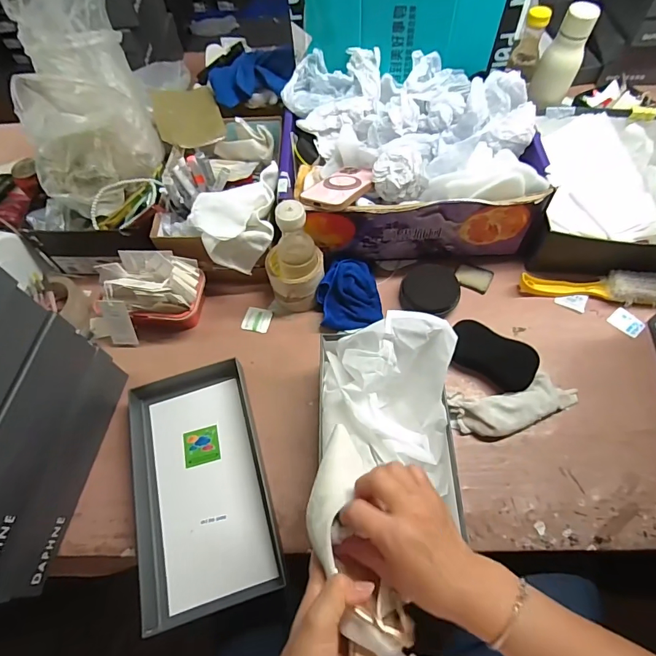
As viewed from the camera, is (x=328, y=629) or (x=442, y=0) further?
(x=442, y=0)

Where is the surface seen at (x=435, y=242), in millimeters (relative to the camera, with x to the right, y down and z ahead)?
(176, -141, 671)

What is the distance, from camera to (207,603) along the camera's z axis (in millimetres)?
485

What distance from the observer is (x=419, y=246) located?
2.227ft

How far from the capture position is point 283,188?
24.18 inches

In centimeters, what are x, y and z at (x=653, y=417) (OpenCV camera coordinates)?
(44.4, 12.3, 55.8)

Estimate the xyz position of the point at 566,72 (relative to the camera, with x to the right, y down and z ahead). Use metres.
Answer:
(0.411, -0.440, 0.704)

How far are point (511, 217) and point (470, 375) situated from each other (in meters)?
0.246

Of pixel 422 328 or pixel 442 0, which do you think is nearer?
pixel 422 328

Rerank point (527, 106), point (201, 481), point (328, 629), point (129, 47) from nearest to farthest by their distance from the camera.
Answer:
point (328, 629) < point (201, 481) < point (527, 106) < point (129, 47)

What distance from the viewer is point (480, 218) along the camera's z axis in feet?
2.026

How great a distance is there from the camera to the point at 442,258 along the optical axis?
2.318 feet

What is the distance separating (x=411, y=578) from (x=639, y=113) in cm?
86.9

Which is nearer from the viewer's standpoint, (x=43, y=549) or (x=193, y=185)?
(x=43, y=549)

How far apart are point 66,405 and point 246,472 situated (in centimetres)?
24.1

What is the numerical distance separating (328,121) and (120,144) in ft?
1.073

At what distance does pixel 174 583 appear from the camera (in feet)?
1.629

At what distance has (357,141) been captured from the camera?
0.670 meters

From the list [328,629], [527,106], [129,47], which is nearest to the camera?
[328,629]

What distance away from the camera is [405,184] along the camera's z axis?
61.2 cm

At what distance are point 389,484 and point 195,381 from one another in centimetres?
36.4

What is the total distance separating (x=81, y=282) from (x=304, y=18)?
1.892 ft

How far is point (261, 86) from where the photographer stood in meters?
0.767
